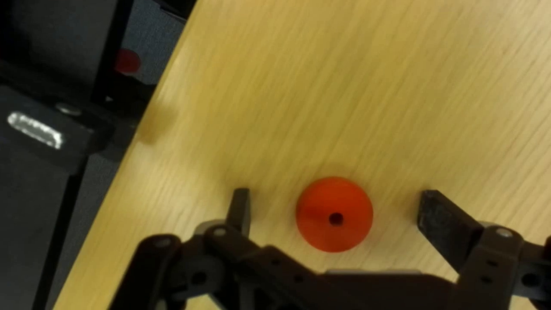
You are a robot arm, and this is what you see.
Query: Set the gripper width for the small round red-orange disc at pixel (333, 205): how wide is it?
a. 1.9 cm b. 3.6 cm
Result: b
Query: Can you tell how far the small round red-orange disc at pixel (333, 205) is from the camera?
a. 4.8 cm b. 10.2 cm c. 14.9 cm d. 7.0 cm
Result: c
